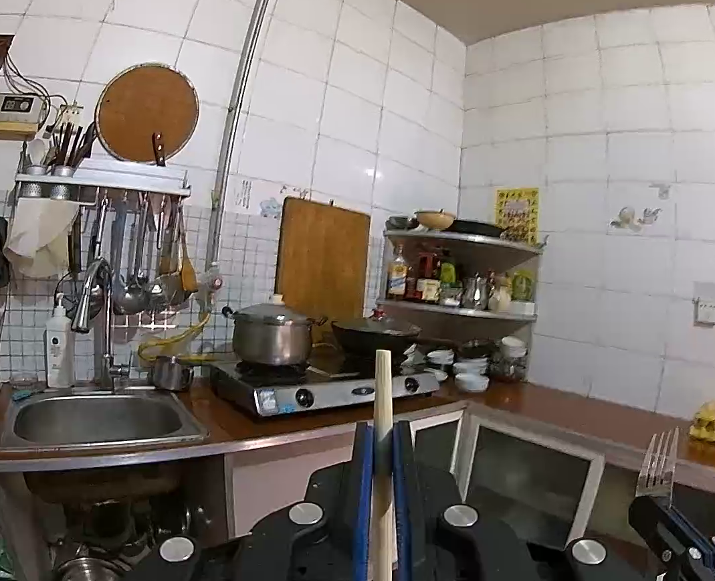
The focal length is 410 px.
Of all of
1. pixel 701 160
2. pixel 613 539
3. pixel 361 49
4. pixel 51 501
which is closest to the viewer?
pixel 51 501

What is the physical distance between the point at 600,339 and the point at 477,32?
1905 mm

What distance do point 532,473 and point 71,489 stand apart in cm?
138.5

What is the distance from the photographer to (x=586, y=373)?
1.62m

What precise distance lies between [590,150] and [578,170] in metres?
0.12

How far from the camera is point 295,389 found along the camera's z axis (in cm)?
107.3

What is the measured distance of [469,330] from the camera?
2.03 m

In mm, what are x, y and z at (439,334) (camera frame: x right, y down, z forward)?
(421, 221, 2084)

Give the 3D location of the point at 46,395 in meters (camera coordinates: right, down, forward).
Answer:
(-0.904, 0.271, 0.914)

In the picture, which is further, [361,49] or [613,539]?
[361,49]

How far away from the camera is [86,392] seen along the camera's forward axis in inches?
40.10

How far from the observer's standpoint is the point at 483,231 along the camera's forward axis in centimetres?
179.7

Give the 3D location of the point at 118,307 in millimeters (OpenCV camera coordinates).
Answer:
(-728, 35, 1110)

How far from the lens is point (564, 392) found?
1.65m

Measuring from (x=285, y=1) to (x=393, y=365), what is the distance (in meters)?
1.61

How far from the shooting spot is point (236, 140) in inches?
56.29

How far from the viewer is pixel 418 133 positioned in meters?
2.04

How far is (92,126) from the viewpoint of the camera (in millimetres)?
1067

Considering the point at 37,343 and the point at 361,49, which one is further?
the point at 361,49

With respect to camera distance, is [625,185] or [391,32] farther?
[391,32]

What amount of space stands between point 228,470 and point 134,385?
513 millimetres

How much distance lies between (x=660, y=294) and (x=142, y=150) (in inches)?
80.09

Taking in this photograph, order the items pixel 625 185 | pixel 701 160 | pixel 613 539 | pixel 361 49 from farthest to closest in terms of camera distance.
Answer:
pixel 361 49 → pixel 625 185 → pixel 701 160 → pixel 613 539
